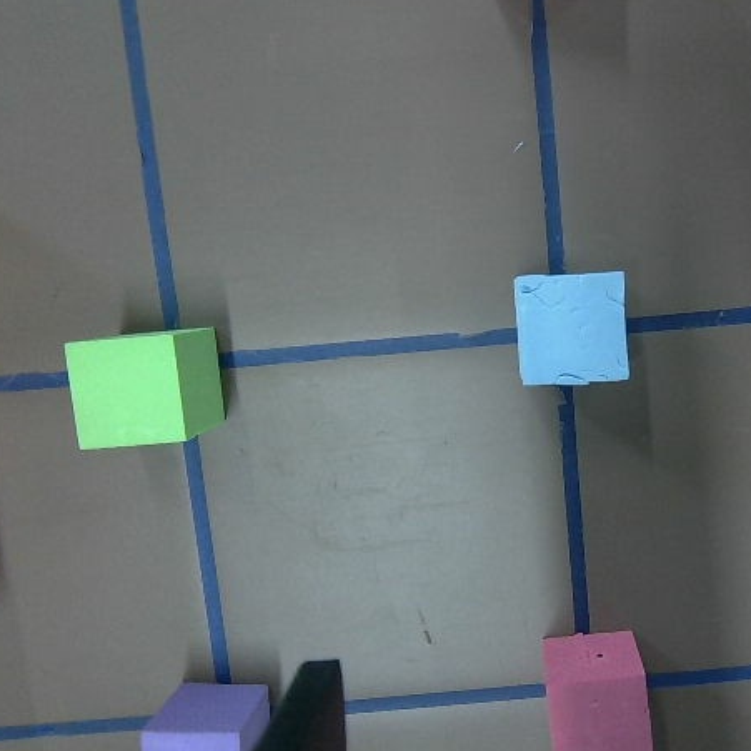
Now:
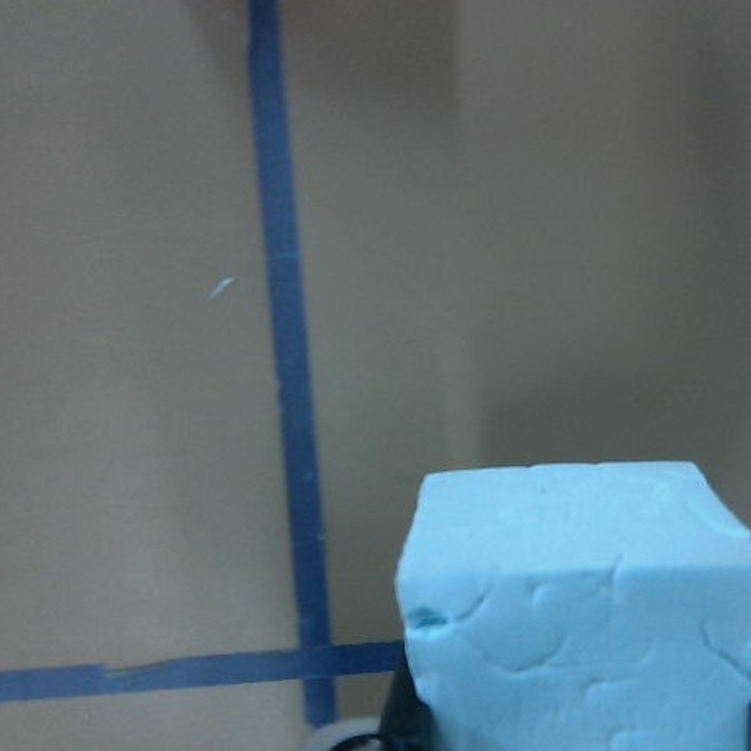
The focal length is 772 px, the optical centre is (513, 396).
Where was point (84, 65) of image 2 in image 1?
[458, 43]
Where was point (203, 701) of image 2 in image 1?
[504, 351]
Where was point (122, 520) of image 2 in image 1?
[469, 261]
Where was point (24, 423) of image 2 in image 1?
[424, 214]
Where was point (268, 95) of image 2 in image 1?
[542, 56]
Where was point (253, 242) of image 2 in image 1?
[534, 125]
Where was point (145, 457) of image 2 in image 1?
[481, 229]
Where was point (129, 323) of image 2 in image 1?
[475, 165]
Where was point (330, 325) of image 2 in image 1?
[568, 164]
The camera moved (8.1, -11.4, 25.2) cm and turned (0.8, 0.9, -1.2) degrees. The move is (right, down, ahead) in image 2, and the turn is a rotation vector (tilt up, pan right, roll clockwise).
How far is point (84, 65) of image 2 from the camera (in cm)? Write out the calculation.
Match in image 1: (458, 43)
Lens distortion: small
With the camera's turn undone = (458, 43) rotated by (-0.8, -0.9, 1.2) degrees = (453, 54)
Parallax in x = 453 - 84 = 369 px
Pixels from centre = 453 - 513 = -60 px
Depth = (focal length · move right - pixels from centre · move ahead) / parallax = (772 · 8.1 - (-60) · 25.2) / 369 = (6253.2 - (-1512)) / 369 = 7765.2 / 369 = 21.0 cm
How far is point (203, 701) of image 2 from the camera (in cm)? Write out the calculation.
Match in image 1: (504, 351)
Lens distortion: small
With the camera's turn undone = (504, 351) rotated by (-0.8, -0.9, 1.2) degrees = (493, 361)
Parallax in y = 361 - 701 = -340 px
Pixels from centre = 361 - 396 = -35 px
Depth = (focal length · move down - pixels from centre · move ahead) / parallax = (772 · (-11.4) - (-35) · 25.2) / (-340) = (-8800.8 - (-882)) / (-340) = -7918.8 / (-340) = 23.3 cm
